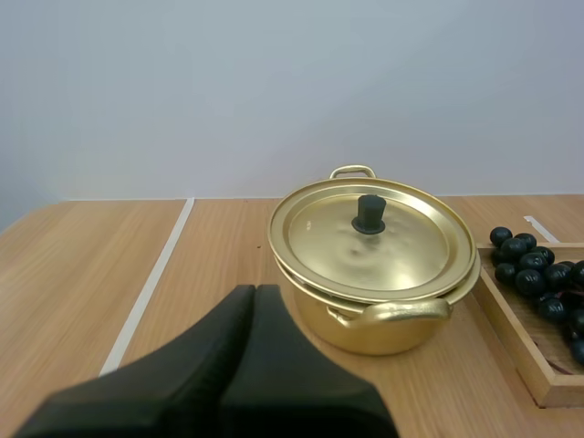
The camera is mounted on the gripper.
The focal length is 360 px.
I need to know: is the point at (479, 228) over 26 centimetres from the camera? Write 1 for yes and 0 for no.
Answer:
1
Can the camera see the side handles right now? Write 1 for yes and 0 for no.
Answer:
1
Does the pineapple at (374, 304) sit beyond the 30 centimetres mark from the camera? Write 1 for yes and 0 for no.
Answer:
I'd need a view that shows the pineapple, and this one doesn't.
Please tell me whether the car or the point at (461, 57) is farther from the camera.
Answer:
I don't see the car anywhere in the frame.
depth from camera for the point at (547, 119)
Answer:
45.2 centimetres.
